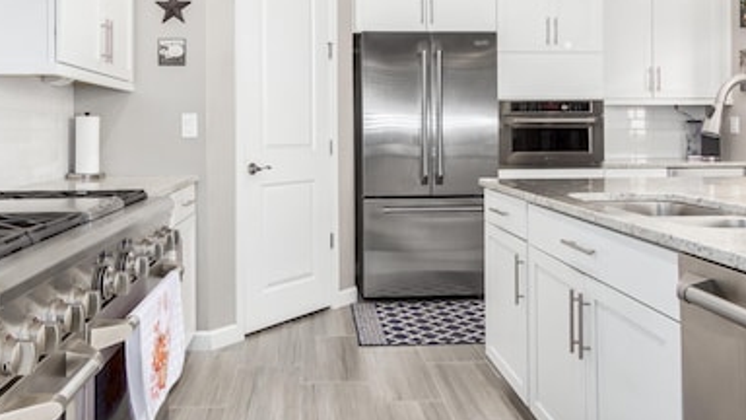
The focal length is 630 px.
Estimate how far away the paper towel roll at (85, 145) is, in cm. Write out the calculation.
Edge pixels: (86, 113), (86, 176)
True size ≈ 29.3 cm
Size in the image = 176 - 113 = 63 px
Distance = focal length · true size / size in the image = 630 · 29.3 / 63 = 293.0 cm
